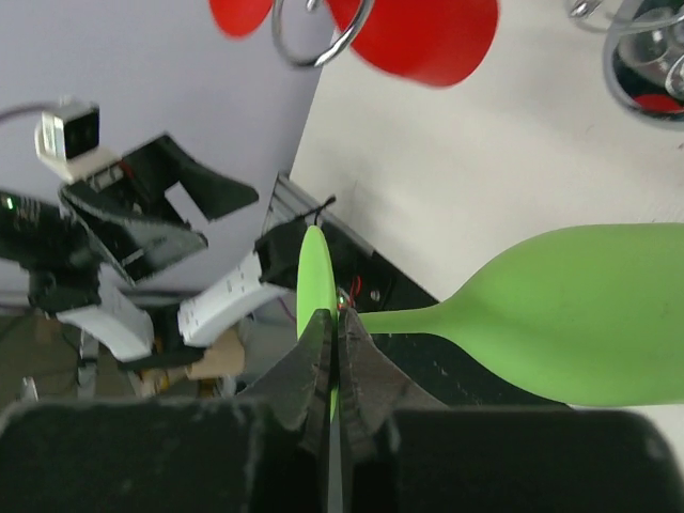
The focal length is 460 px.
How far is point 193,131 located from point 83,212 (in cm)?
46.7

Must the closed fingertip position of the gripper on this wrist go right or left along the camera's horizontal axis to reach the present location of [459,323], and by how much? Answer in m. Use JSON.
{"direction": "right", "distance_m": 0.038}

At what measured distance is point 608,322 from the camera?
0.433ft

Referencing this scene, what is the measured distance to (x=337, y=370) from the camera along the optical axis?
102 mm

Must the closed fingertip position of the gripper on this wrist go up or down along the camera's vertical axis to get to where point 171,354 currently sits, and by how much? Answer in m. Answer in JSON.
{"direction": "down", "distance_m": 0.129}

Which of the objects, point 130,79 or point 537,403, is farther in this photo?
point 130,79

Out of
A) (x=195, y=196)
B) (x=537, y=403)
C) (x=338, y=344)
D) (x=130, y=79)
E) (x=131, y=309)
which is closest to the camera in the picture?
(x=338, y=344)

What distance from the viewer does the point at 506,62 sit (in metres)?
0.50

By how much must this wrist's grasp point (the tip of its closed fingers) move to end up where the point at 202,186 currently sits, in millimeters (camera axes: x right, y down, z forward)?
(-139, -90, 316)

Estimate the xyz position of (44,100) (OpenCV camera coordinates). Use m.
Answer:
(-0.442, -0.231, 0.679)

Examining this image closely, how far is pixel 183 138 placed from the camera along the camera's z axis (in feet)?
2.63

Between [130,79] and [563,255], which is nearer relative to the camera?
[563,255]

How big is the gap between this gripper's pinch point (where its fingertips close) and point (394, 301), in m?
0.47

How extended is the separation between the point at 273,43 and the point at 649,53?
0.59 meters

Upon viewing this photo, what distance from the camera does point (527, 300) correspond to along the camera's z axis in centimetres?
13.7

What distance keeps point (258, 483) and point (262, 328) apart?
36.02 inches

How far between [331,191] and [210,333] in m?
0.30

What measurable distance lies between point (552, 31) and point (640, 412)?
0.36 m

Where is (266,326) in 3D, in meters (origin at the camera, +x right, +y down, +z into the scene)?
(-0.149, 0.138, 0.907)

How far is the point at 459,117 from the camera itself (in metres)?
0.55

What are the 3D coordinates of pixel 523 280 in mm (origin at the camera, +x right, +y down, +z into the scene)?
(55, 7, 140)

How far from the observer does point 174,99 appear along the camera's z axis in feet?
2.50

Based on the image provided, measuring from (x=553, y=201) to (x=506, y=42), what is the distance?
0.628ft

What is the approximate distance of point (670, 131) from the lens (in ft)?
1.20

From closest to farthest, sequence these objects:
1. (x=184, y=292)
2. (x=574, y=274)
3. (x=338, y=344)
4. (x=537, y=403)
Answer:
(x=338, y=344)
(x=574, y=274)
(x=537, y=403)
(x=184, y=292)

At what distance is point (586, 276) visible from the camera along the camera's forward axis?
0.14 m
